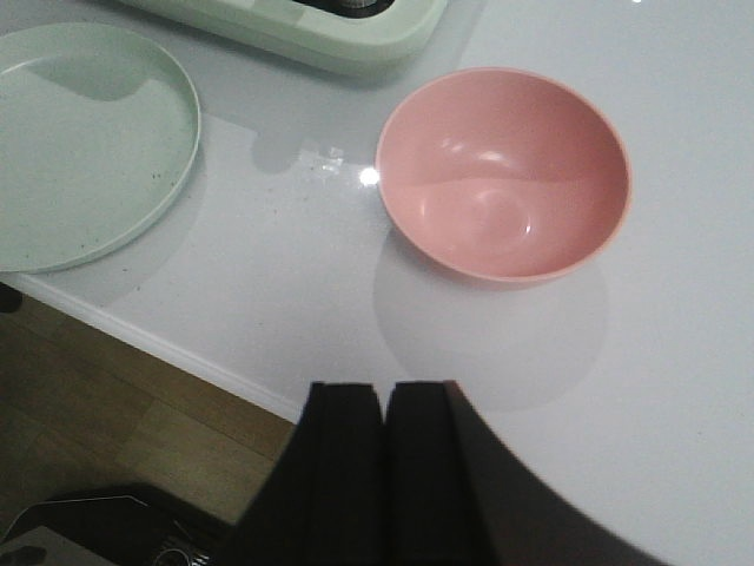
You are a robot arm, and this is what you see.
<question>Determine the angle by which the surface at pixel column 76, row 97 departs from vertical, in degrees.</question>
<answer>88</answer>
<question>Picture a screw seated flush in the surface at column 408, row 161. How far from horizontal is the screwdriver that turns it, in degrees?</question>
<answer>29</answer>
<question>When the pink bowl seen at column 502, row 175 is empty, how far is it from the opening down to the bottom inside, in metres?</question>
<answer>0.052</answer>
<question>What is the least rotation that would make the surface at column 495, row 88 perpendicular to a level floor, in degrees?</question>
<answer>27</answer>
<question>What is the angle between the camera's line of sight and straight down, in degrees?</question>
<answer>24</answer>
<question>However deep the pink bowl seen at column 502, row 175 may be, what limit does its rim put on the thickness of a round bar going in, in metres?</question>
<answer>0.127</answer>
